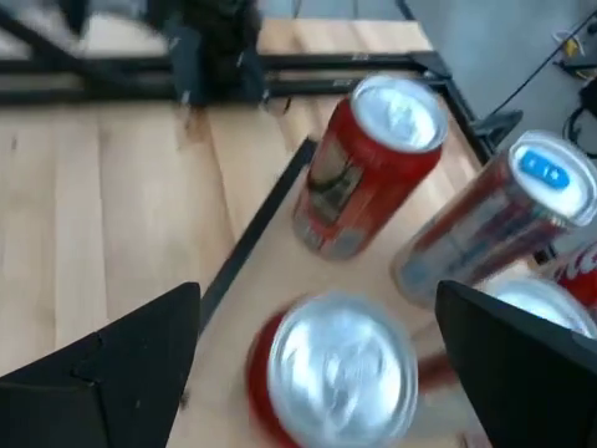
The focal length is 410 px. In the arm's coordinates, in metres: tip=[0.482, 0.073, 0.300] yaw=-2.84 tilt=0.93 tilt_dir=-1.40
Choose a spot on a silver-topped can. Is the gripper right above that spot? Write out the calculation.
Silver-topped can: at (341, 366)
Spot straight below the gripper: (294, 339)
Error right in the image ≈ 0.016 m
Error up in the image ≈ -0.009 m
Image right, in the arm's axes = (cos(yaw), sin(yaw)) = (cos(-2.84), sin(-2.84)) = (-0.955, -0.297)
Image up, in the arm's axes = (-sin(yaw), cos(yaw)) = (0.297, -0.955)
Move = error right × image right + error up × image up = 0.016 × (-0.955, -0.297) + (-0.009) × (0.297, -0.955) = (-0.018, 0.004) m
Target = tip + move = (0.482, 0.073) + (-0.018, 0.004) = (0.464, 0.077) m
Distance to move = √((-0.018)² + 0.004²) = 0.018 m
Lined up (within 0.02 m)? 0.018 < 0.02, so yes
